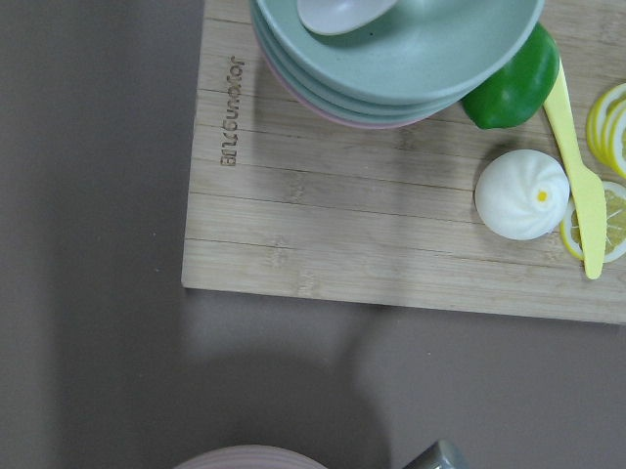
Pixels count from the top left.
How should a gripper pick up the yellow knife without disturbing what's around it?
Grip the handle gently and lift straight up
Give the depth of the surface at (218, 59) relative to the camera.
293 millimeters.
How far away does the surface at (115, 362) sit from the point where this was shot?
322 millimeters.
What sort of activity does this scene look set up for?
Pretend cooking or sorting kitchen items
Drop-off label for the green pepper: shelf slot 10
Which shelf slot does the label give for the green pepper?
Slot 10
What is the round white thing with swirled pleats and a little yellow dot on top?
It looks like a toy steamed bun.
